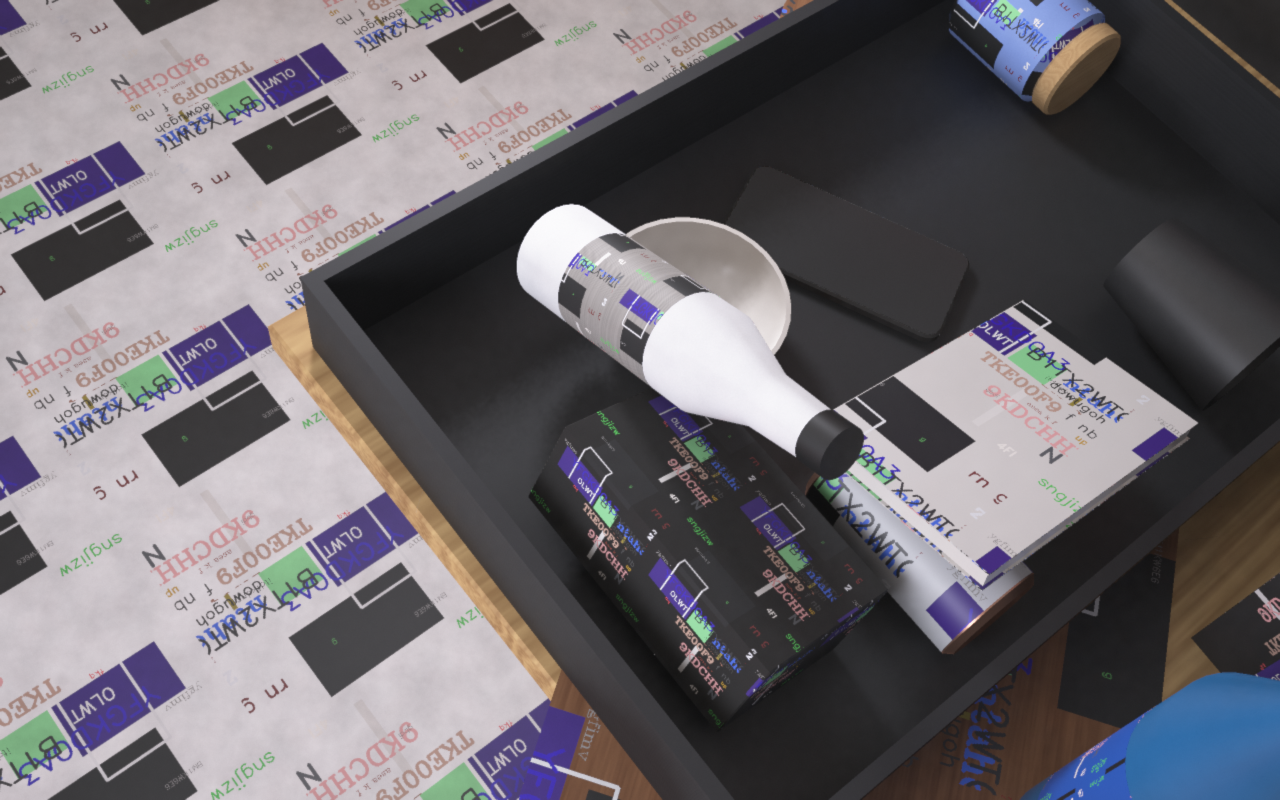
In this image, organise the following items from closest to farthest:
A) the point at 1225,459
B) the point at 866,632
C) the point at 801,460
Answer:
the point at 801,460
the point at 866,632
the point at 1225,459

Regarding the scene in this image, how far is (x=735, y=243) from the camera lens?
2.817 feet

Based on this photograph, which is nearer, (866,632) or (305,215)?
(866,632)

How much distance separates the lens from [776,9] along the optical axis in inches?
90.96

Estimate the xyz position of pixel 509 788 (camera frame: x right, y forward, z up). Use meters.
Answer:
(-0.155, 1.644, -0.462)

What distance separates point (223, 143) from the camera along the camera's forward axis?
6.724 ft

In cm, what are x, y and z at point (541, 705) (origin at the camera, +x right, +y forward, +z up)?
(-12.1, 169.6, -37.5)

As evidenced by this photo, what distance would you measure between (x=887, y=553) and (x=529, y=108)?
1529 millimetres

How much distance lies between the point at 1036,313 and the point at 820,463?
246 millimetres

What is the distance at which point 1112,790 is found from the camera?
61.2 centimetres

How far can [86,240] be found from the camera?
1.94 meters

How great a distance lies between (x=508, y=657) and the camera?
1721 mm

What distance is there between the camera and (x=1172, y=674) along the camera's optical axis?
78.9cm

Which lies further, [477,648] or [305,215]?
[305,215]

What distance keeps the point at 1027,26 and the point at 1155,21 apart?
0.10 m

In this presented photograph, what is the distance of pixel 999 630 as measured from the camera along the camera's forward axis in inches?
30.99

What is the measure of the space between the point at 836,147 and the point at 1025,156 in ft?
0.44

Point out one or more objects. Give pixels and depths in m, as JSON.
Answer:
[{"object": "jar", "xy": [1038, 45], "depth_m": 0.930}]
